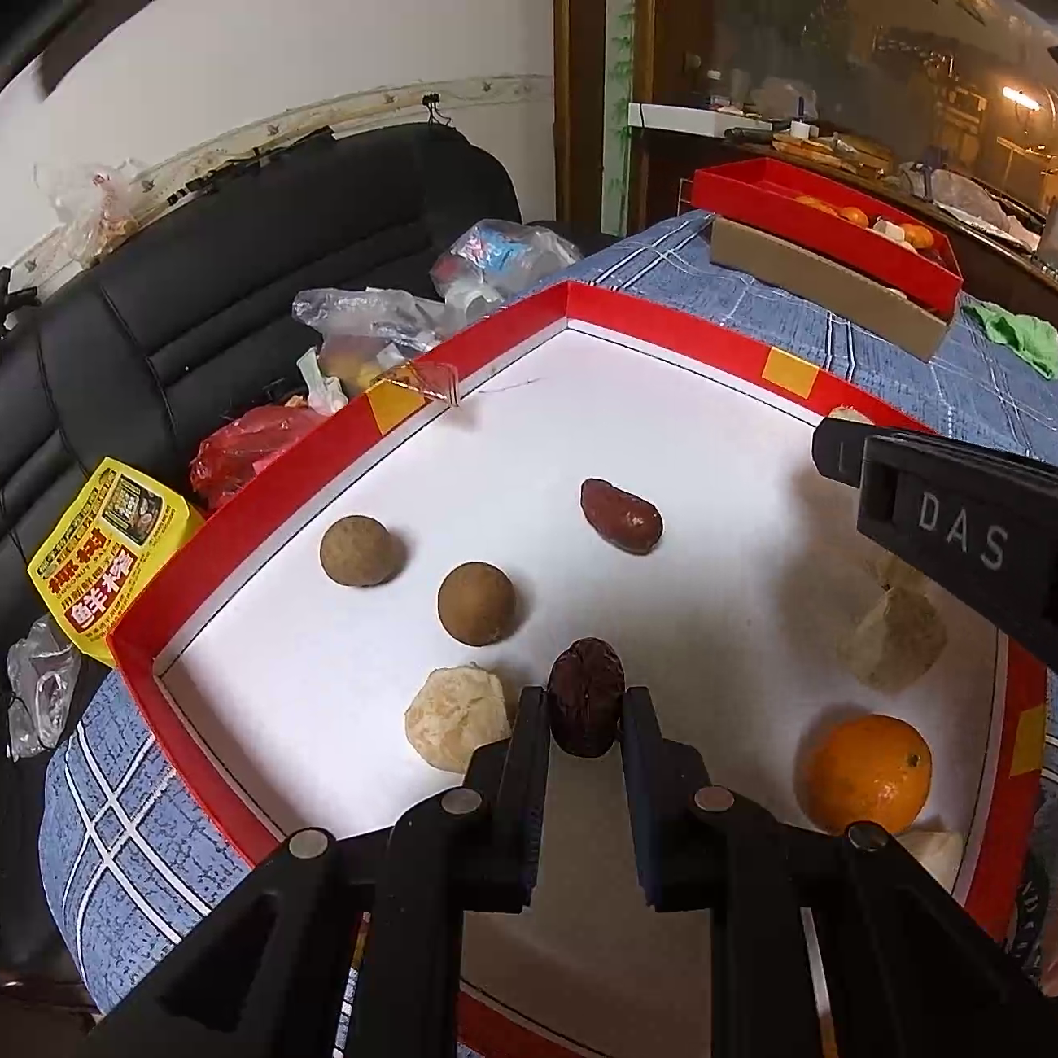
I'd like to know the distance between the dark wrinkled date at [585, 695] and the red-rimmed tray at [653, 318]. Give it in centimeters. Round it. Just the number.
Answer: 20
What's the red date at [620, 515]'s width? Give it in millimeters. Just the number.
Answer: 17
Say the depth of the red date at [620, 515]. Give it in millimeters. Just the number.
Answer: 151
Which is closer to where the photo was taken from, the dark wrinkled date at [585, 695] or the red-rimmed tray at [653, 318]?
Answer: dark wrinkled date
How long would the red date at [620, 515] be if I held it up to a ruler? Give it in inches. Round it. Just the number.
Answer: 1
